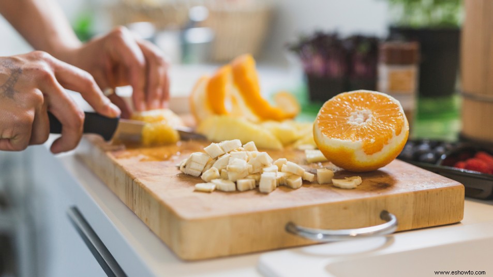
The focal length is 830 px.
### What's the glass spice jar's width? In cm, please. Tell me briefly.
4.6 cm, roughly.

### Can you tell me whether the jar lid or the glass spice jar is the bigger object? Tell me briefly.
The glass spice jar is the larger one.

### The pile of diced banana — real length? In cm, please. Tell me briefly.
14.2 cm.

